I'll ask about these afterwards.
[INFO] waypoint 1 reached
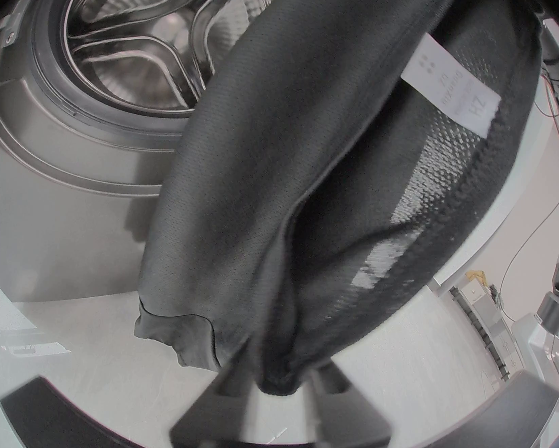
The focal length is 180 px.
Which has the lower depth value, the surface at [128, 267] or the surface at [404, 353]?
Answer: the surface at [128, 267]
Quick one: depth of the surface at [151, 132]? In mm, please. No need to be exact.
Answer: 142 mm
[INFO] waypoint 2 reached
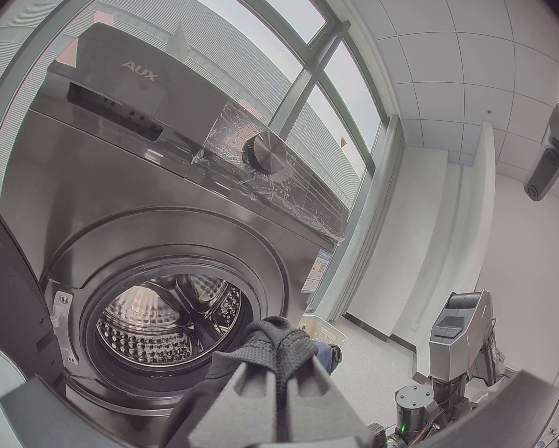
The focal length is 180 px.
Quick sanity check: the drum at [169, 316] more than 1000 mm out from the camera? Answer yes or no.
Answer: no
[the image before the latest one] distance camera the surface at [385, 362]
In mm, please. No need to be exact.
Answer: 413 mm
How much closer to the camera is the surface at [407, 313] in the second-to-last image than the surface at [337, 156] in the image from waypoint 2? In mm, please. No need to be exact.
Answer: 911 mm
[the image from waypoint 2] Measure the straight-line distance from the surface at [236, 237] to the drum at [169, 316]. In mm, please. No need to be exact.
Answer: 464 mm
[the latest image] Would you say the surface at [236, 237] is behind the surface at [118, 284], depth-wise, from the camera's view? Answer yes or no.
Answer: yes
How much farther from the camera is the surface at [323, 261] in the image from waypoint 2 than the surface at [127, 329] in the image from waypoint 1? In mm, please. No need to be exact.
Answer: 200 mm
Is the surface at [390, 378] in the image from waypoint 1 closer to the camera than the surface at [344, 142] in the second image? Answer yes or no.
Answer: yes
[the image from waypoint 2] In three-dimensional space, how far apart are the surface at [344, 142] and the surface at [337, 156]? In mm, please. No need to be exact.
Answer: 180 mm
